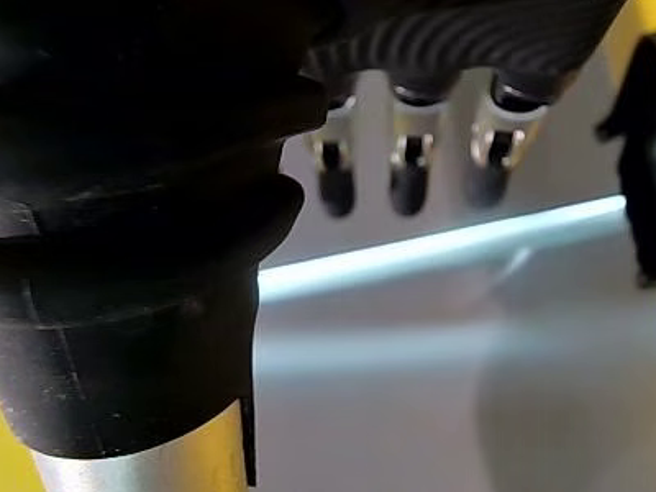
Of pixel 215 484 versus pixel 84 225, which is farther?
pixel 215 484

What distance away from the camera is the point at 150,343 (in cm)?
6.6

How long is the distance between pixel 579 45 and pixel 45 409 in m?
0.108

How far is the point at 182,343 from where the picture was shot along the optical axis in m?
0.067

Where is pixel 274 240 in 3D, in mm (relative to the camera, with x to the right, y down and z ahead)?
(-7, -1, 69)

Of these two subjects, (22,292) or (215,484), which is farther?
(215,484)

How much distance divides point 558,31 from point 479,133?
0.260ft

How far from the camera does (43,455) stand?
2.96 inches

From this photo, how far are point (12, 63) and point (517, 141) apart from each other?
14.9 cm

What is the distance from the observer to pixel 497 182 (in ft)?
0.599

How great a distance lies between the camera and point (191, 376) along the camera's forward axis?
71 millimetres

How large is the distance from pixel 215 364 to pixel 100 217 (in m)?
0.027

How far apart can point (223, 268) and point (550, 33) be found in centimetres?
7.1

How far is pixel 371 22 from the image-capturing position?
0.073 m

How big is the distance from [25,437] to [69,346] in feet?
0.074

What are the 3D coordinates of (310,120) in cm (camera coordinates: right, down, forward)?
(-0.2, -1.7, 6.9)

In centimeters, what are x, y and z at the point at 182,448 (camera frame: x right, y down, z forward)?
(-2.3, 3.2, 7.6)

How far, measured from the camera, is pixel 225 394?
7.7 cm

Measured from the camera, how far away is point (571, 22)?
8.6 cm

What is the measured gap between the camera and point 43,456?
7.5cm
